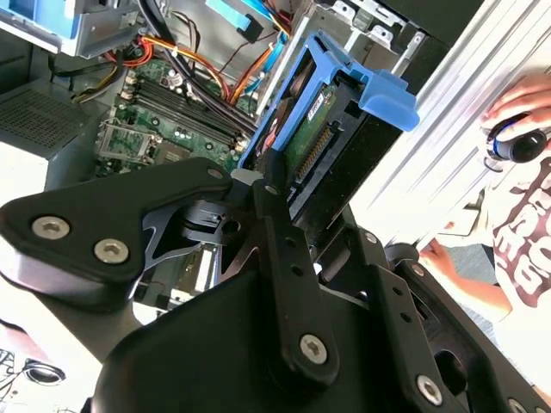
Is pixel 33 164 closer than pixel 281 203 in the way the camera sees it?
No

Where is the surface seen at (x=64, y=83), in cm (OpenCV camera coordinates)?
(-26.2, -15.1, 42.0)

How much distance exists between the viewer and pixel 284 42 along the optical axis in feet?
1.072

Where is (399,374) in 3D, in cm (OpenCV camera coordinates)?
(2.5, 3.4, 6.8)

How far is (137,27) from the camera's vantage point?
370mm

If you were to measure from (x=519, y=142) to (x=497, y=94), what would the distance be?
71mm

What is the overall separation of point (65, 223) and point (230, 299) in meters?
0.038

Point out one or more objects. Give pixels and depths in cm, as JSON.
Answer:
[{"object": "disk", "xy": [309, 121], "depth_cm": 13.7}]

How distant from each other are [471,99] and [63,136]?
1.624 feet

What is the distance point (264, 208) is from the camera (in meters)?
0.107

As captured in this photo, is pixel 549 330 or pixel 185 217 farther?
pixel 549 330

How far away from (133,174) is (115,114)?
39.5cm

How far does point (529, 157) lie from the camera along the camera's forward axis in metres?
0.436

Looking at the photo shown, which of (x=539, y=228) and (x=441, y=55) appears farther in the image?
(x=539, y=228)

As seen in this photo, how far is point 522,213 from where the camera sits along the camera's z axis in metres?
0.647

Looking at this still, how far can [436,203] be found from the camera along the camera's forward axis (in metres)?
0.537

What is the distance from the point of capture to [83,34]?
0.858ft

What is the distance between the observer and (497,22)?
398mm
